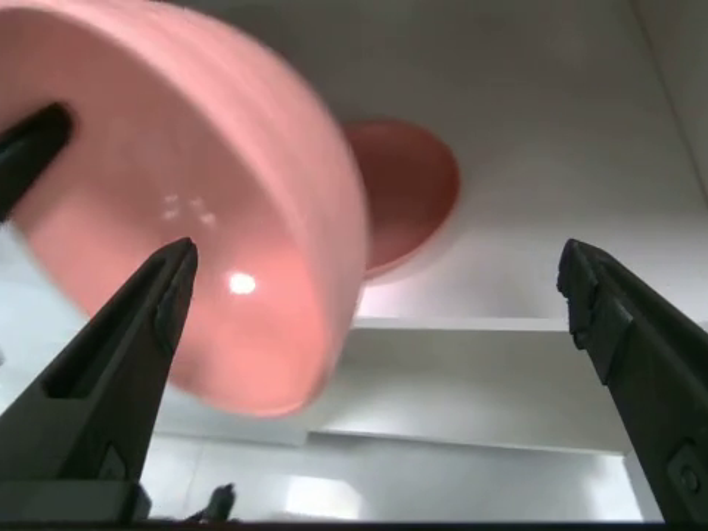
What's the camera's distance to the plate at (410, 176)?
37.7 cm

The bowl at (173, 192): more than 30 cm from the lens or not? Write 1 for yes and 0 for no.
0

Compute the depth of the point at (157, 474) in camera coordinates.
74.6 cm

